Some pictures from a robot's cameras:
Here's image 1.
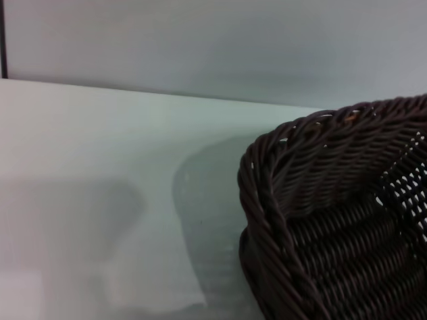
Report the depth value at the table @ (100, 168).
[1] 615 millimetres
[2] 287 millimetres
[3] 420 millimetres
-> 2
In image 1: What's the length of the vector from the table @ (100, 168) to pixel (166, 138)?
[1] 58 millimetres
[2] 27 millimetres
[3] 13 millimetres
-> 1
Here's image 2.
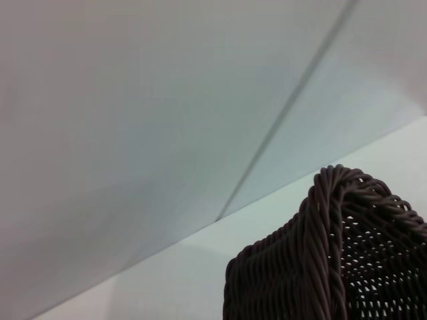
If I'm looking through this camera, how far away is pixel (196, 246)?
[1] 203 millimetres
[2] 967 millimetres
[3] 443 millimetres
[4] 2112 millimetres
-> 3
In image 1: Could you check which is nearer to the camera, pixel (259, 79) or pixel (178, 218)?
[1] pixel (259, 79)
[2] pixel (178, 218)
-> 2
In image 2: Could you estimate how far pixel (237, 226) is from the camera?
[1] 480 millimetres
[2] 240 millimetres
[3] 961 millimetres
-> 1
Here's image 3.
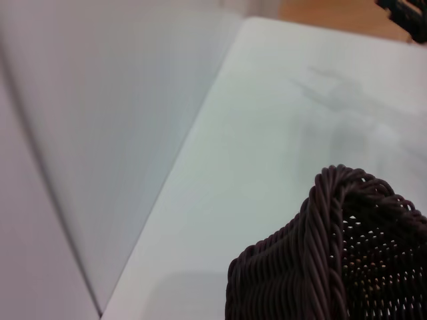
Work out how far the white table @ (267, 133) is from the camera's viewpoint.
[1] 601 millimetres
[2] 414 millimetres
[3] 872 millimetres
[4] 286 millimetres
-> 1
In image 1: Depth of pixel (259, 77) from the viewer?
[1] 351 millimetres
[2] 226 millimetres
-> 1
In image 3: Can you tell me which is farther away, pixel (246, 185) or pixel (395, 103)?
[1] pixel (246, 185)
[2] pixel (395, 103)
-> 2
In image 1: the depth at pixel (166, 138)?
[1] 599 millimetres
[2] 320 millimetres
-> 2
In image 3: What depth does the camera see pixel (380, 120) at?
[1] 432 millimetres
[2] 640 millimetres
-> 2
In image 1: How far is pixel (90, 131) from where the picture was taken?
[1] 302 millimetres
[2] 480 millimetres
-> 1
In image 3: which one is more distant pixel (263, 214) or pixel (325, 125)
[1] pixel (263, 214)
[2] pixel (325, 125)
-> 2
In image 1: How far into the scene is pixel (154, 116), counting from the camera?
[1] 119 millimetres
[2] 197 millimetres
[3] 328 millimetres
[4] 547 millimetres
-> 3
